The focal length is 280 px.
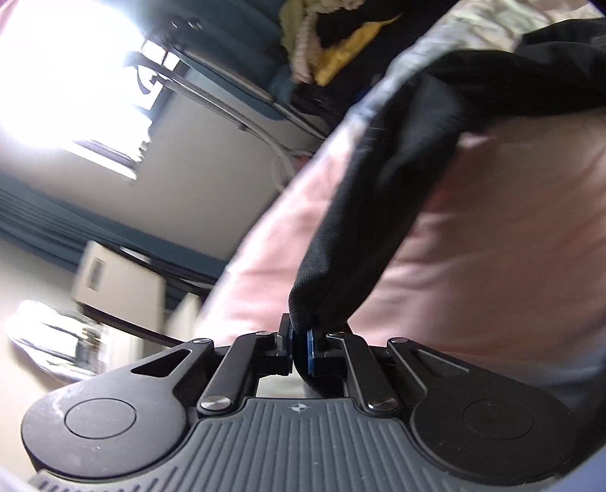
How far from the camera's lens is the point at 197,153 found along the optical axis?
134.1 cm

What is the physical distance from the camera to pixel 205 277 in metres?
1.65

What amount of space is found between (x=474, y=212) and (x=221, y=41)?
1271 mm

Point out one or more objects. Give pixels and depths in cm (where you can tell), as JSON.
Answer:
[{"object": "black trousers", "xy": [378, 181]}, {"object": "pink bedding", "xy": [492, 235], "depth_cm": 18.0}]

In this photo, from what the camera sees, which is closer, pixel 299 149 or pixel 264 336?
pixel 264 336

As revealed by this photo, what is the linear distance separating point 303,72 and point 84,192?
1315 millimetres

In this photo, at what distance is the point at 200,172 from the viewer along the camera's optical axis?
1.41 meters

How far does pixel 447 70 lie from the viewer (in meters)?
0.17

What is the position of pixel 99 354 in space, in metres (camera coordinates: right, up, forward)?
(-0.901, -0.454, 0.994)

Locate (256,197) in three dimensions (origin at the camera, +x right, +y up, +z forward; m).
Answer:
(-0.248, 0.326, 1.619)

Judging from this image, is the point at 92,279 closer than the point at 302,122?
Yes

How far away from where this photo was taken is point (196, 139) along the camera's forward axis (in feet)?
4.24

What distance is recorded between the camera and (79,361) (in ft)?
3.38

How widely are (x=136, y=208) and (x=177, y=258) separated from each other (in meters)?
0.39

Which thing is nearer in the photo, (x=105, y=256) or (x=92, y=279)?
(x=92, y=279)

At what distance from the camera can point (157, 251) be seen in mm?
1537

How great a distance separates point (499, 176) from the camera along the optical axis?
7.32 inches

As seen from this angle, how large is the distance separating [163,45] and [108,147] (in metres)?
0.79
